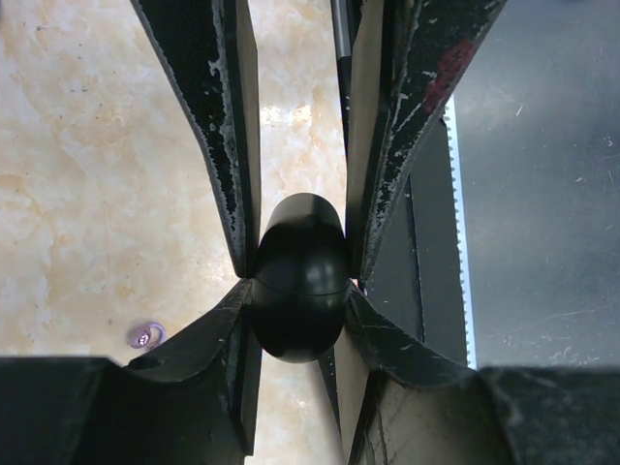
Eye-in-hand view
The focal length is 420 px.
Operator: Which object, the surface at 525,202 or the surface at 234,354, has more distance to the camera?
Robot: The surface at 525,202.
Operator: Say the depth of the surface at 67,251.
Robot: About 0.31 meters.
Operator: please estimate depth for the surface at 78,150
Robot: About 0.31 meters.
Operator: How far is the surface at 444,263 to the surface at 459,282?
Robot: About 0.03 meters.
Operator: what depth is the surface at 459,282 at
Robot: About 0.45 meters.
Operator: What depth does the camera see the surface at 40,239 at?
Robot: About 0.30 meters.
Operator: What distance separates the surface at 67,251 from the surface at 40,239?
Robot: About 0.02 meters.
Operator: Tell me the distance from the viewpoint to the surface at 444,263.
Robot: About 0.44 meters.
